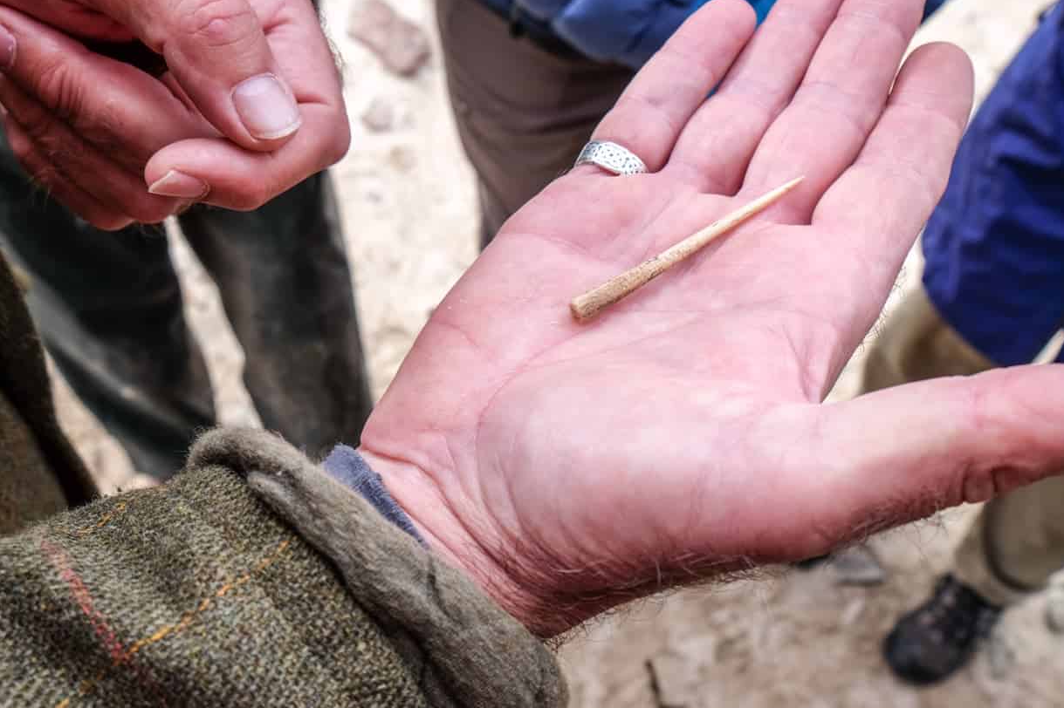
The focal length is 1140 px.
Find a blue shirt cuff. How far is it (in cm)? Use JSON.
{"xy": [368, 486], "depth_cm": 31.9}
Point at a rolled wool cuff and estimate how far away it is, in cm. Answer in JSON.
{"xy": [414, 607], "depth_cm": 27.8}
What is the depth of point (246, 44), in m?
0.320
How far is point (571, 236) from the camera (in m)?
0.382
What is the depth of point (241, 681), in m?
0.262
